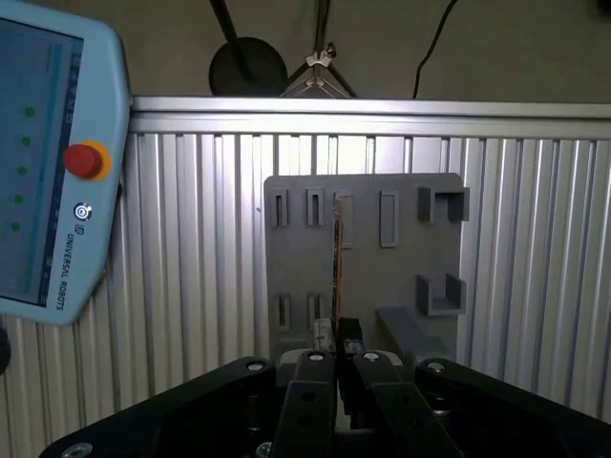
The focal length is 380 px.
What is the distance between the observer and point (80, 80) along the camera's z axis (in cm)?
33.5

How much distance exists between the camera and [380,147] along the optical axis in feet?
1.285

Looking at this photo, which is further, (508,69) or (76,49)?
(508,69)

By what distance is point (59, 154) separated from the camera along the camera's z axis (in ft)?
1.144

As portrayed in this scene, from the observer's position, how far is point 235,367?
113mm

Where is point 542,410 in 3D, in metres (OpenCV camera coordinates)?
(0.057, 0.043, 0.090)

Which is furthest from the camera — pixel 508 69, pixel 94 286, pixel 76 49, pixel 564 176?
pixel 508 69

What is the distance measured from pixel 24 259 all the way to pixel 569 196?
0.565 metres

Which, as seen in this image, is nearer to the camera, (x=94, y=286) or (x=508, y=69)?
(x=94, y=286)

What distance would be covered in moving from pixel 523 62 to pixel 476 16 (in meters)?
0.200

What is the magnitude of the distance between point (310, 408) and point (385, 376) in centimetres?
2.9

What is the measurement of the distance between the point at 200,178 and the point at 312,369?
319 millimetres

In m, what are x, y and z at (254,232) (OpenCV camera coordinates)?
(-0.055, -0.001, 0.401)

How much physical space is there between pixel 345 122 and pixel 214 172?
14.5cm

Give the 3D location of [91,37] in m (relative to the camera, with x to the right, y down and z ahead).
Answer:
(-0.189, -0.172, 0.327)

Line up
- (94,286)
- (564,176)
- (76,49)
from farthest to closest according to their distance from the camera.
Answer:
(564,176) > (94,286) > (76,49)

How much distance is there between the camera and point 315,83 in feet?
2.848

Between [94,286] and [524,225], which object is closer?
[94,286]

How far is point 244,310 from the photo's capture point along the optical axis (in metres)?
0.411

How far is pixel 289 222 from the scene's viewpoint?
39.0cm

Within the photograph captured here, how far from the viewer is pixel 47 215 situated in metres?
0.359

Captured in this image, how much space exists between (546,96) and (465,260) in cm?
104.7

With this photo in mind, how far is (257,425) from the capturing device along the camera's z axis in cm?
11.0
